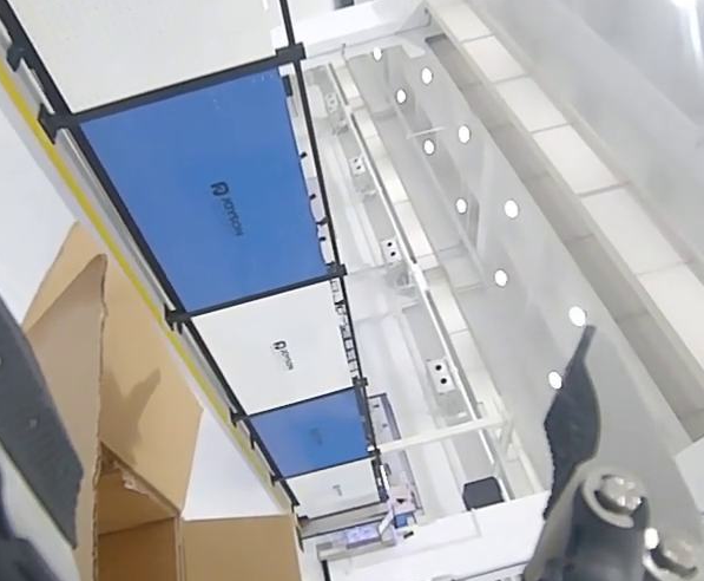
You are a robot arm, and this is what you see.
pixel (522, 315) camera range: 7.2m
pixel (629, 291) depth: 5.9m
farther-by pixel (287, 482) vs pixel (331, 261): 1.9m
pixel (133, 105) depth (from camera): 2.3m
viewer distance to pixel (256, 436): 4.4m
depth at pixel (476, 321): 7.2m
